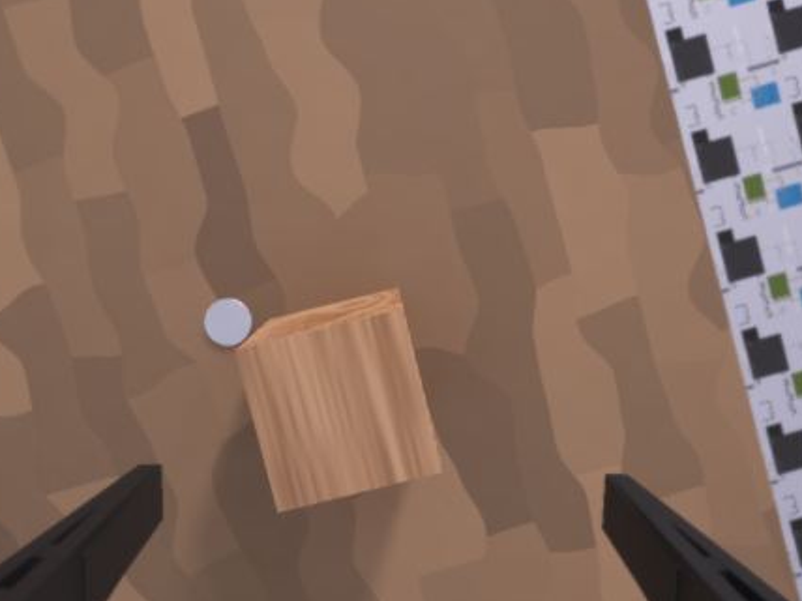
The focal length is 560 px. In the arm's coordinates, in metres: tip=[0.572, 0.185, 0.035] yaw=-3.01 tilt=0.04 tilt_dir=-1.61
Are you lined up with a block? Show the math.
Block: at (338, 401)
Where the gripper would land: (384, 382)
Offset right in the image ≈ -0.015 m
Offset up in the image ≈ -0.007 m
Image right, in the arm's axes = (cos(yaw), sin(yaw)) = (cos(-3.01), sin(-3.01)) = (-0.991, -0.131)
Image up, in the arm's axes = (-sin(yaw), cos(yaw)) = (0.131, -0.991)
Move = offset right × image right + offset up × image up = -0.015 × (-0.991, -0.131) + (-0.007) × (0.131, -0.991) = (0.014, 0.009) m
Target = tip + move = (0.572, 0.185) + (0.014, 0.009) = (0.586, 0.194) m
Length of the move = √(0.014² + 0.009²) = 0.017 m
Lined up (within 0.02 m)? 0.017 < 0.02, so yes
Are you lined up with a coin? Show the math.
Coin: at (227, 322)
Where the gripper would land: (384, 382)
Offset right in the image ≈ -0.068 m
Offset up in the image ≈ 0.008 m
Image right, in the arm's axes = (cos(yaw), sin(yaw)) = (cos(-3.01), sin(-3.01)) = (-0.991, -0.131)
Image up, in the arm's axes = (-sin(yaw), cos(yaw)) = (0.131, -0.991)
Move = offset right × image right + offset up × image up = -0.068 × (-0.991, -0.131) + 0.008 × (0.131, -0.991) = (0.068, 0.001) m
Target = tip + move = (0.572, 0.185) + (0.068, 0.001) = (0.640, 0.186) m
Length of the move = √(0.068² + 0.001²) = 0.068 m
Lined up (within 0.02 m)? 0.068 ≥ 0.02, so no
